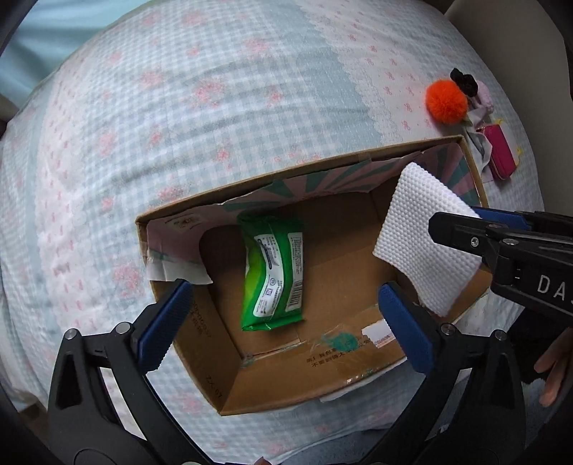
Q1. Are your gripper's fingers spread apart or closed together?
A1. My gripper's fingers are spread wide apart.

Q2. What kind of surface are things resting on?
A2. They are resting on a pale cloth with a checked and floral pattern.

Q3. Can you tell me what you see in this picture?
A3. I see an open cardboard box with a green packet and a white textured item in it, on a patterned cloth with a few small items at the upper right and black gripper fingers in front.

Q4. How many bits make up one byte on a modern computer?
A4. Eight bits

Q5. Estimate the distance from the camera to the open cardboard box @ column 297, row 379. I need it in mm.
A5. roughly 153 mm

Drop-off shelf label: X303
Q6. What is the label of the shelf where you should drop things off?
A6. The drop-off shelf label is X303.

